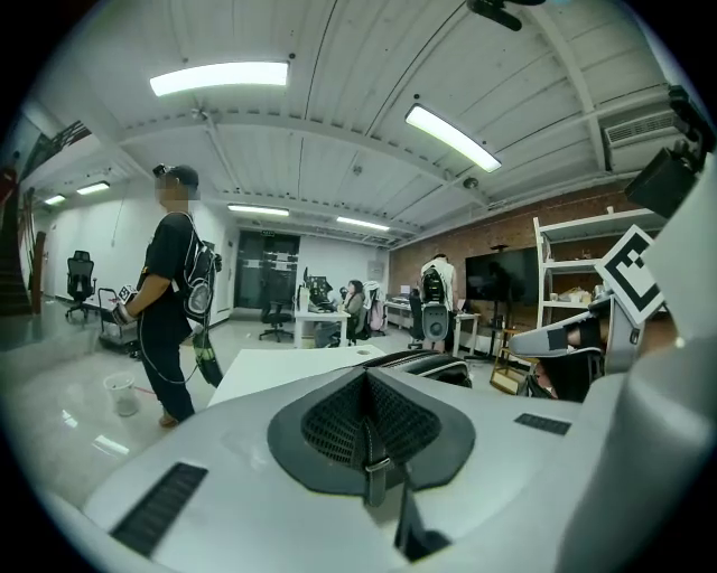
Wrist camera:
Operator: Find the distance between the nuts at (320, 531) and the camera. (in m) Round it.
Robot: No nuts in view.
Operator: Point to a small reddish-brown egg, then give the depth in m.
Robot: Can't see any small reddish-brown egg.
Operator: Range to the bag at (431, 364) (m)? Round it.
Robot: 0.2
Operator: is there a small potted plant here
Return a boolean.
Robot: False
